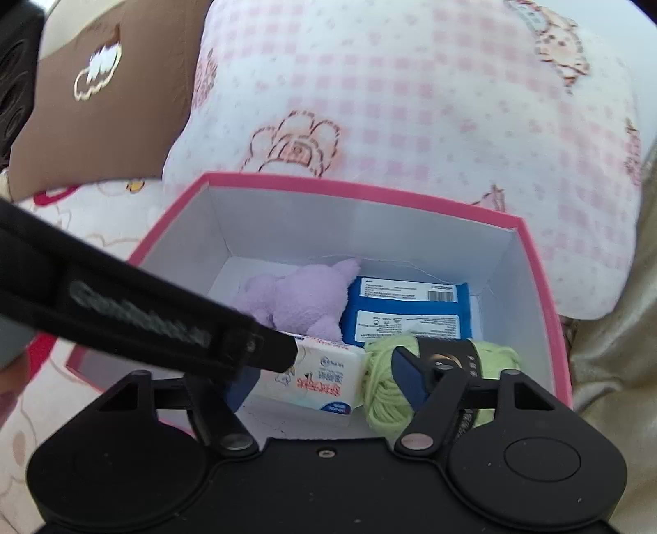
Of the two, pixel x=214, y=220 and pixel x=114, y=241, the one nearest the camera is pixel x=214, y=220.
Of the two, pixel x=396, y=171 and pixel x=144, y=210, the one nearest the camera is pixel x=396, y=171.
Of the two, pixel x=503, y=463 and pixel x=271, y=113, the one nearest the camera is pixel x=503, y=463.
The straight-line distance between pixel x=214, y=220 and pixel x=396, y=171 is 18.5cm.
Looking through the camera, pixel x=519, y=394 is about 7.3cm away.
